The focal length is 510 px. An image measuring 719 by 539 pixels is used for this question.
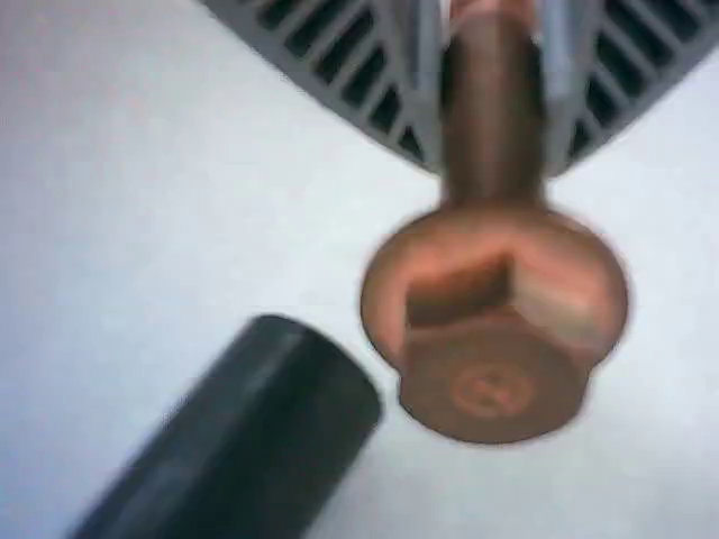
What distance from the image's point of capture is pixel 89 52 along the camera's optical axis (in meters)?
0.151

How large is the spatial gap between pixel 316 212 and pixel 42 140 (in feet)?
0.308

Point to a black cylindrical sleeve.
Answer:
[236, 450]

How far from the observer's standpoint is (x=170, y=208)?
0.175 metres

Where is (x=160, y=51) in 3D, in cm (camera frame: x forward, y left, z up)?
(14.7, 5.8, 6.3)

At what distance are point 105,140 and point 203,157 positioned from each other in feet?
0.109

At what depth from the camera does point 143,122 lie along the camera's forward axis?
160mm

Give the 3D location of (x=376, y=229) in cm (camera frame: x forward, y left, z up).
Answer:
(16.7, -0.6, 1.3)

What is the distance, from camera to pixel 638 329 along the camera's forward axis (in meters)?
0.173

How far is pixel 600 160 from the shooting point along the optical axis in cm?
14.4

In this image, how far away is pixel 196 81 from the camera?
150mm

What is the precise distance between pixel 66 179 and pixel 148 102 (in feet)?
0.148

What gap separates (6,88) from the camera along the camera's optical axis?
0.160 m

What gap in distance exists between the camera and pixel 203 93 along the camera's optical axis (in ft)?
0.499

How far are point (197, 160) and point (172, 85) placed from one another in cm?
2.3
